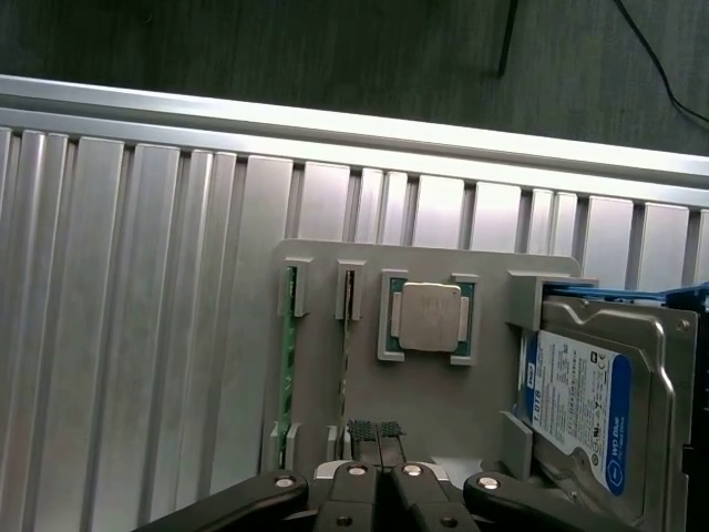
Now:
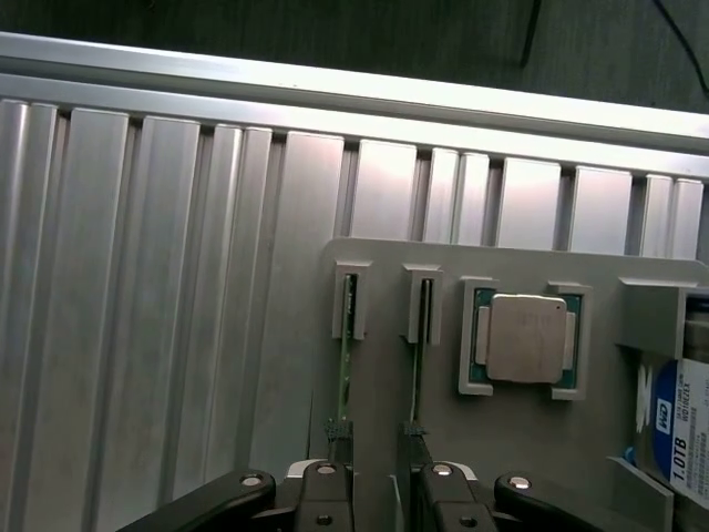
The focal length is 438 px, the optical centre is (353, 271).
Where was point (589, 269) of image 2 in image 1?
[484, 263]
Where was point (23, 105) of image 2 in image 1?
[41, 135]
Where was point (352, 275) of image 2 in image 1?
[293, 267]
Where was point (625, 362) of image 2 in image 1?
[513, 337]
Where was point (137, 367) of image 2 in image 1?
[131, 340]
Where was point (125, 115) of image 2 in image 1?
[121, 143]
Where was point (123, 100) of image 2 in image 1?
[120, 131]
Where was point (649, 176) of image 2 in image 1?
[535, 190]
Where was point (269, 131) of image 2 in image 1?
[234, 155]
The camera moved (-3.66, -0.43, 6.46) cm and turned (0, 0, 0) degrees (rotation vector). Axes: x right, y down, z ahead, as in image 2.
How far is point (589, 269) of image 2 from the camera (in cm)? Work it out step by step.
Same point in image 1: (484, 263)
Lens distortion: small
Corrected for the turn = (484, 263) rotated by (0, 0, 0) degrees = (484, 263)
Disparity in x = 484 - 589 = -105 px
Pixels from centre = 484 - 353 = 131 px
Depth = (focal length × move right - pixels from centre × move ahead) / disparity = (438 × (-3.66) - 131 × 6.46) / (-105) = (-1603.08 - 846.26) / (-105) = -2449.34 / (-105) = 23.3 cm
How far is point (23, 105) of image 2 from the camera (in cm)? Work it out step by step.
Same point in image 1: (41, 135)
Lens distortion: small
Corrected for the turn = (41, 135) rotated by (0, 0, 0) degrees = (41, 135)
Disparity in y = 135 - 105 = 30 px
Pixels from centre = 135 - 271 = -136 px
Depth = (focal length × move down - pixels from centre × move ahead) / disparity = (438 × (-0.43) - (-136) × 6.46) / 30 = (-188.34 - (-878.56)) / 30 = 690.22 / 30 = 23.0 cm
